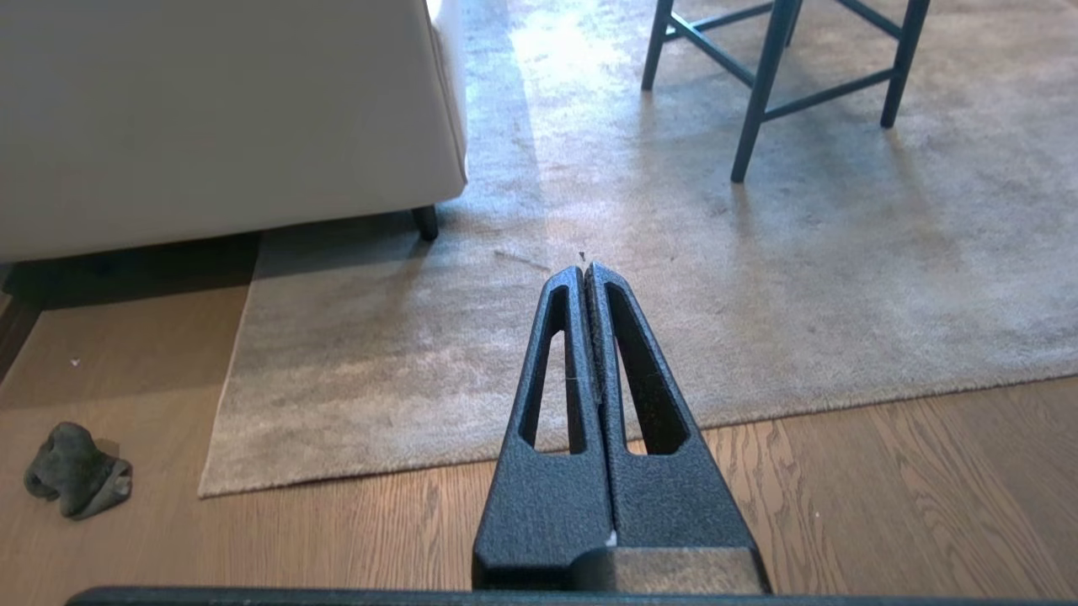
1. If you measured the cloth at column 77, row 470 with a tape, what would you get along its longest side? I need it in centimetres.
13.4 cm
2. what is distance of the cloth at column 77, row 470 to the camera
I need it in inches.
29.9 in
